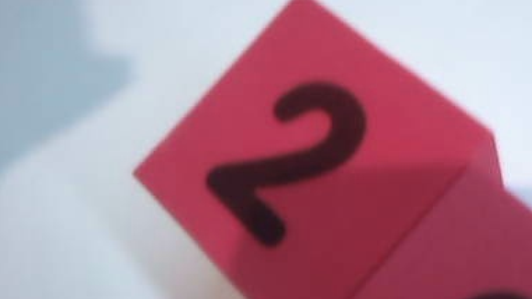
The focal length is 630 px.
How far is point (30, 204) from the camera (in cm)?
19.1
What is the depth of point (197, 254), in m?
0.172
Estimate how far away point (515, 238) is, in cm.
10.0
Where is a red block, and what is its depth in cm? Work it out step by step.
Pixel: (316, 154)
Edge pixels: (211, 257), (408, 73)
Span in the image = √((408 − 211)² + (257 − 73)²) = 270 px
Physical span ≈ 4.8 cm
Depth = focal length × physical span ÷ span in the image = 630 × 4.8 ÷ 270 = 11.2 cm
